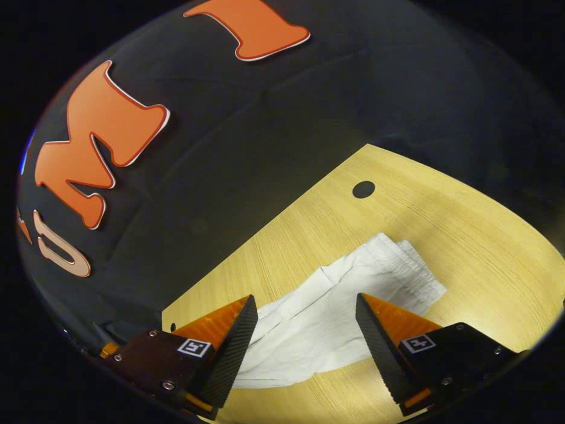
Comparing the wooden table @ x=457, y=223 and the spot at pixel x=297, y=275, the more distant object is the spot at pixel x=297, y=275.
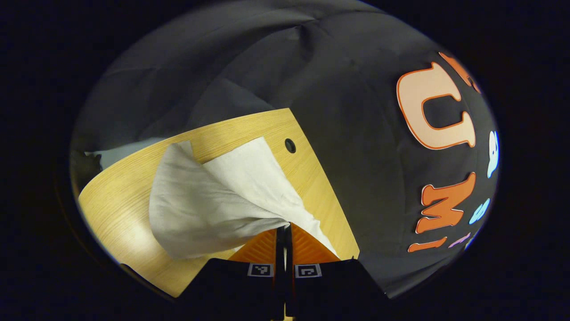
Comparing the spot at pixel x=271, y=72 and the spot at pixel x=213, y=195, the more distant object is the spot at pixel x=271, y=72.
